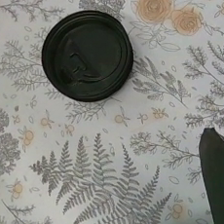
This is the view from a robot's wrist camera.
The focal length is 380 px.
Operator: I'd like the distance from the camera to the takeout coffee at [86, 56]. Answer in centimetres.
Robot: Approx. 39.7 cm.
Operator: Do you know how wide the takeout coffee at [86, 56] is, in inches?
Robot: Approx. 3.7 in.
